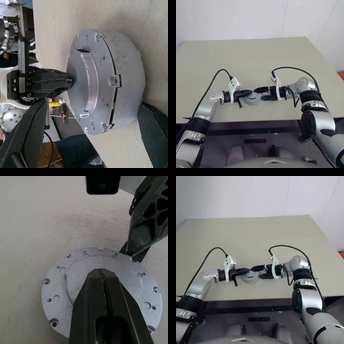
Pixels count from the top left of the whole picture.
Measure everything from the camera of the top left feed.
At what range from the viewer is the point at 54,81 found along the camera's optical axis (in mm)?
118

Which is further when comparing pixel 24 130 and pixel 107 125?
pixel 107 125

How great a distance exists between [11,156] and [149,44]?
4.22 inches

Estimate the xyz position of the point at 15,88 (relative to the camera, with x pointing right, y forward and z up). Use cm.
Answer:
(-7.7, 15.1, -0.5)

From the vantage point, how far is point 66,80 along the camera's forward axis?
0.116 meters

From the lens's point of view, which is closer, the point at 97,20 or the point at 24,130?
the point at 24,130

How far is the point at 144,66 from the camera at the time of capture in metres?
0.106

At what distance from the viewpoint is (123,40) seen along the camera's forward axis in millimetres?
98

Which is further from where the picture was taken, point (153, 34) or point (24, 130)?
point (153, 34)

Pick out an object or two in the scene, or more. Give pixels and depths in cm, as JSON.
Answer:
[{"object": "motor housing", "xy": [126, 66], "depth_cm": 8.7}]

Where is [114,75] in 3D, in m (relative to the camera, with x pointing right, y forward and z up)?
(0.018, 0.083, 0.005)

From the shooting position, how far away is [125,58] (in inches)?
3.50

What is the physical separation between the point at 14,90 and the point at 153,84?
138 millimetres

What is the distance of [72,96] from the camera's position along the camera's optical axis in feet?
0.436

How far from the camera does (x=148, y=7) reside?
0.325 feet

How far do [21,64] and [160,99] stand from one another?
143 mm

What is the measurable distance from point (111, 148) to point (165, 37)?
12.5cm

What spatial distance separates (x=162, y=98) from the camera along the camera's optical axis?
0.097 metres
